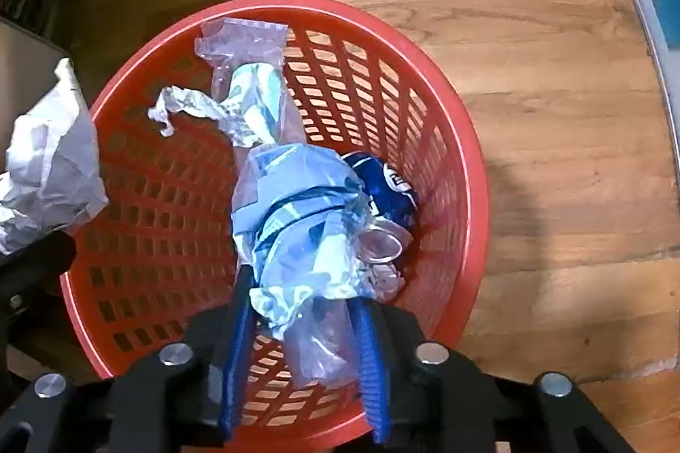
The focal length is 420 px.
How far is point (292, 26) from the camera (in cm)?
24.6
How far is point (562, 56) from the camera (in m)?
0.409
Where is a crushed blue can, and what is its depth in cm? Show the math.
Location: (384, 243)
Endpoints: (375, 156), (395, 259)
Size in the image = √((395 − 375)² + (259 − 156)²) = 105 px
Real size ≈ 10.0 cm
Depth = focal length × real size / size in the image = 420 × 10.0 / 105 = 40.0 cm
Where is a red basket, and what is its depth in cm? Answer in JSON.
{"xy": [157, 255], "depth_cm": 33.6}
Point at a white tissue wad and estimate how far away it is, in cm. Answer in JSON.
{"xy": [52, 184], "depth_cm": 12.8}
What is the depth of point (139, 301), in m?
0.299
